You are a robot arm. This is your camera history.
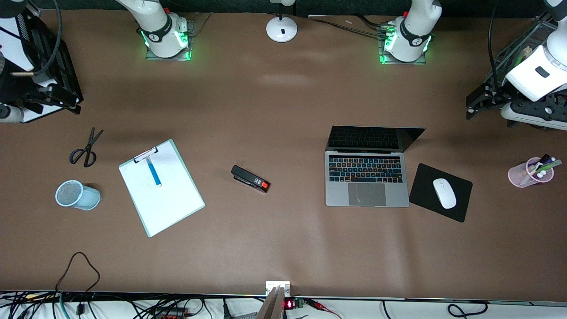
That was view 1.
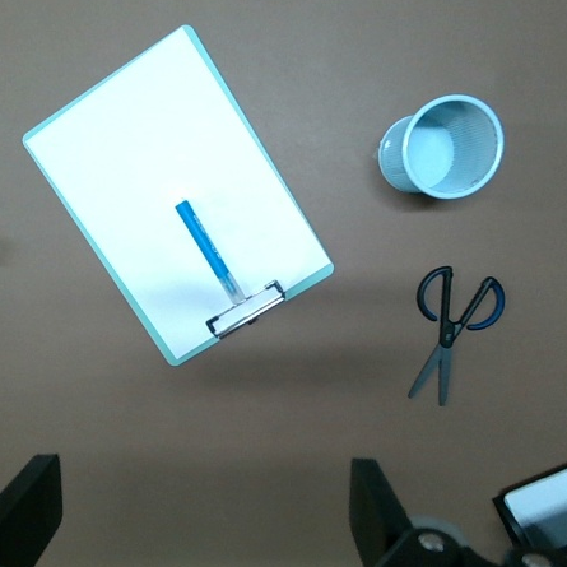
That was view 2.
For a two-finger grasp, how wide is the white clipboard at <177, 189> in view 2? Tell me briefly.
roughly 0.221m
